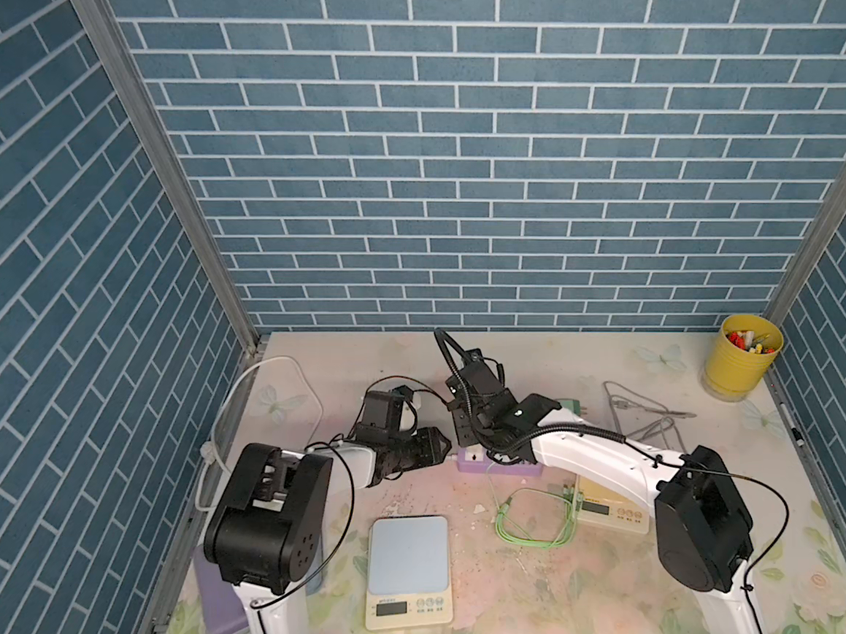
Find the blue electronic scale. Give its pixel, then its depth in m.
(409, 586), 0.856 m
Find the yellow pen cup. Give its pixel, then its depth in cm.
(744, 350), 101.4 cm
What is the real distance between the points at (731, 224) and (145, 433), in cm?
112.7
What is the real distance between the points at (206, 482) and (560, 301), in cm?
80.8
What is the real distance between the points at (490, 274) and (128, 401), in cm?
69.5
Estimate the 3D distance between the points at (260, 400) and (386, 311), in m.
0.33
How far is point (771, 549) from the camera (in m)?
0.57
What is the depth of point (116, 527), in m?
0.82
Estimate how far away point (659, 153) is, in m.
0.94
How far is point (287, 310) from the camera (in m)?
1.21
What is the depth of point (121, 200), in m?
0.84
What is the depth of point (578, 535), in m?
0.93
